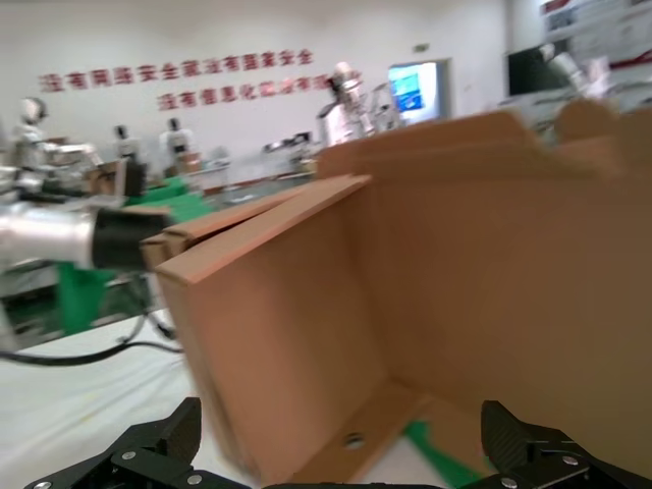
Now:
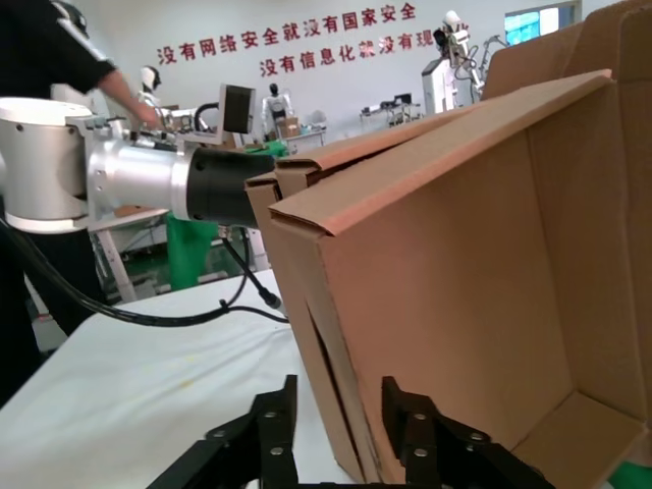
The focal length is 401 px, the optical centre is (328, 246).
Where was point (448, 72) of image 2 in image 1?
[341, 116]
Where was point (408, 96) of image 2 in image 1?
[307, 134]
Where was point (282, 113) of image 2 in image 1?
[183, 148]
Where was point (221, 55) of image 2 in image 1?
[116, 87]
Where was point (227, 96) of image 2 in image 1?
[125, 168]
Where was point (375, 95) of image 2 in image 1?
[276, 132]
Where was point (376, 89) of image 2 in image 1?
[277, 126]
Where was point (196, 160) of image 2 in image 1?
[99, 220]
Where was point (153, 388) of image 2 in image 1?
[53, 425]
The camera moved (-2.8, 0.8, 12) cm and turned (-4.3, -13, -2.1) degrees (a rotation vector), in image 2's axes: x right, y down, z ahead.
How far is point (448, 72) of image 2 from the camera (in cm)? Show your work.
In image 1: (341, 116)
Lens distortion: small
Corrected for the turn = (341, 116) rotated by (4.3, 13, 2.1) degrees = (442, 79)
Parallax in y = 79 − 72 = 7 px, too small to triangulate
Depth by eye ≈ 447.3 cm
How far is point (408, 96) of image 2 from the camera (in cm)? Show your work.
In image 1: (307, 134)
Lens distortion: small
Corrected for the turn = (307, 134) rotated by (4.3, 13, 2.1) degrees = (404, 100)
Parallax in x = 404 − 408 = -4 px, too small to triangulate
Depth by eye ≈ 496.0 cm
